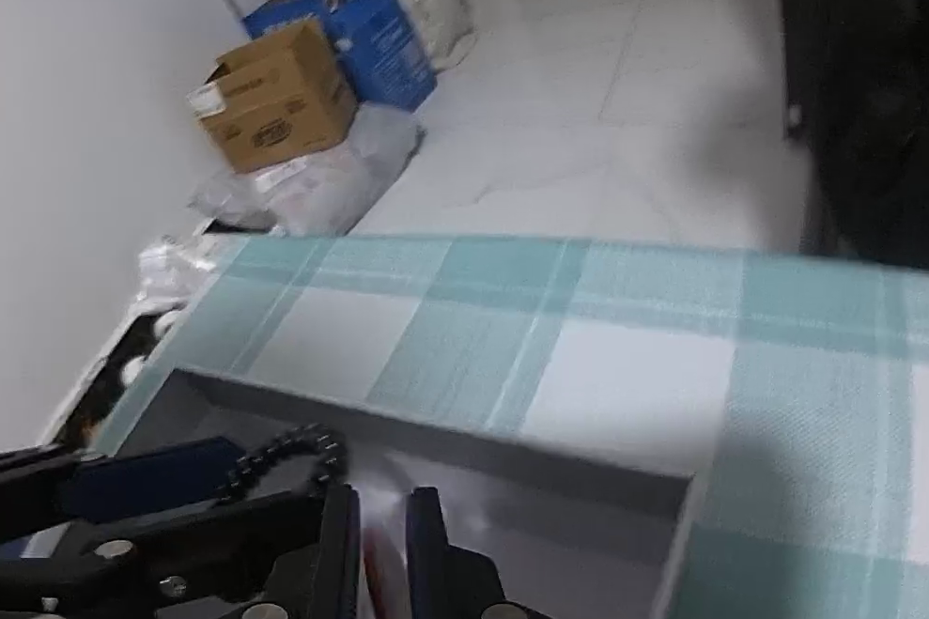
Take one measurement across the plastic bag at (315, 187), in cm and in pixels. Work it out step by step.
Actual size ≈ 42.5 cm
Edge pixels: (234, 226), (420, 137)
Size in pixels = √((420 - 234)² + (226 - 137)²) = 206 px
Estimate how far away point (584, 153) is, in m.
0.972
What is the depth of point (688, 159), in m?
0.855
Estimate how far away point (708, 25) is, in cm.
109.9
